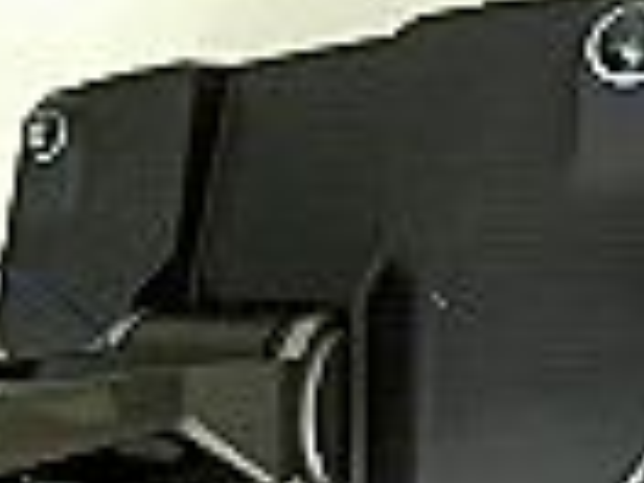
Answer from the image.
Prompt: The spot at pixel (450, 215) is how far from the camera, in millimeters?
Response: 462

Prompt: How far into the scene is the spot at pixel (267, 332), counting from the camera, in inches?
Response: 16.5

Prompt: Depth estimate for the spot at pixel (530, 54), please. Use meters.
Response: 0.461

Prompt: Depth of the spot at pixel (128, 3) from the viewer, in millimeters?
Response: 1001

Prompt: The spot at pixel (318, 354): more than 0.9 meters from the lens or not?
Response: no

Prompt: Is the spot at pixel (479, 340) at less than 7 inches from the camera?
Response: no

